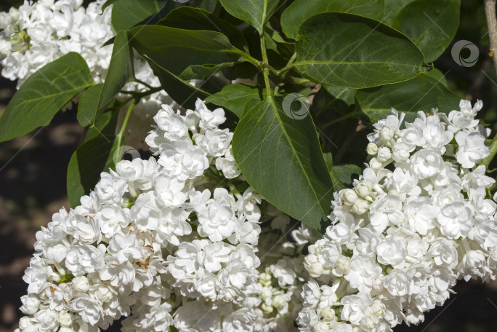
Not the length, the width: how wide is the green leaf seen at (354, 52)? Measure in cm.
It's about 4.2 cm across.
How wide do my fingers need to spread to hold the green stem seen at (265, 61)? Measure in cm.
It's about 0.3 cm across.
What depth does the camera see the green leaf seen at (354, 52) at? Measure in cm.
Roughly 49.0 cm from the viewpoint.
